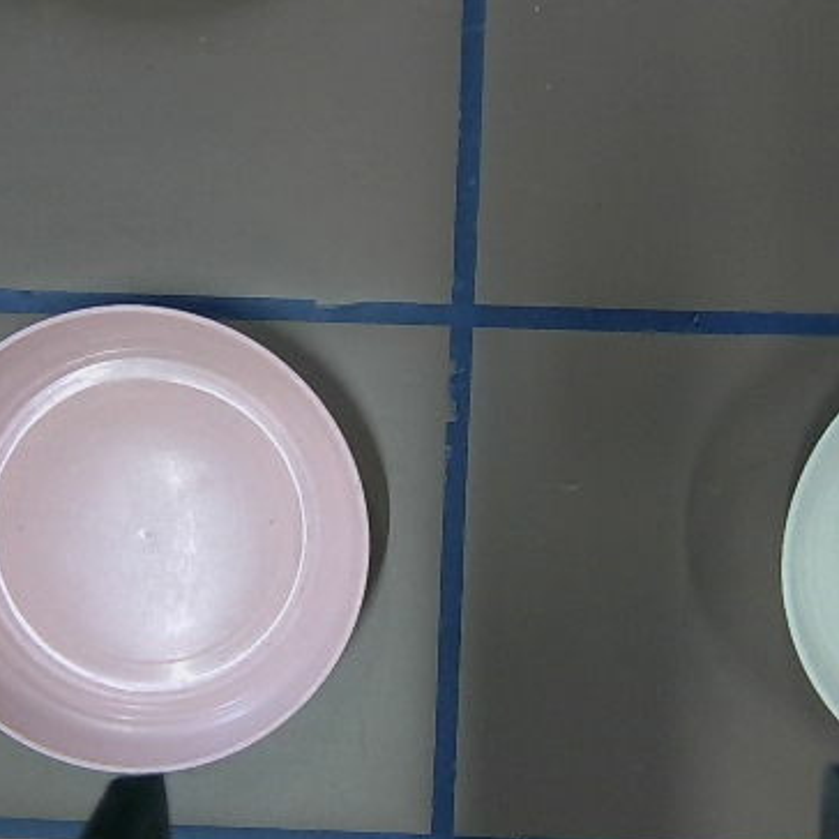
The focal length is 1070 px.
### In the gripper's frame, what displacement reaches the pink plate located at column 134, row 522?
left by 137 mm, then down by 29 mm, then forward by 319 mm

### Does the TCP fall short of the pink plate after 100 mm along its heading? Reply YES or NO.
YES

